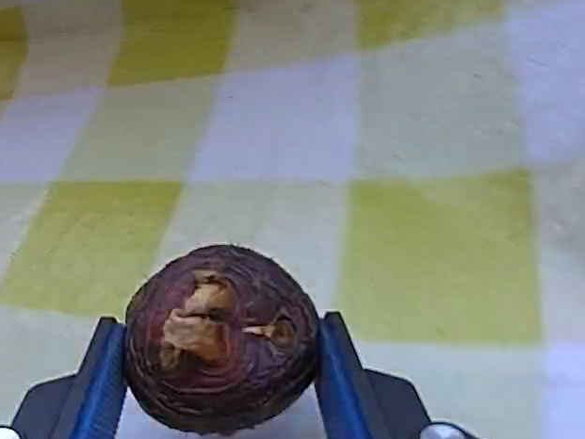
Should the yellow-checked cloth at <509, 155> go down or up in the frame in order to reach the dark brown round fruit at <221, 353>? -> Down
With the yellow-checked cloth at <509, 155> as the reference, is the dark brown round fruit at <221, 353> to its left or right in the image? -> Left
Is the 1.6 cm opening of the gripper too small for the dark brown round fruit at <221, 353>? True or false? -> True
If the robot picked up the yellow-checked cloth at <509, 155> and set it down at the dark brown round fruit at <221, 353>, would the object move farther from the camera or closer to the camera? -> Closer
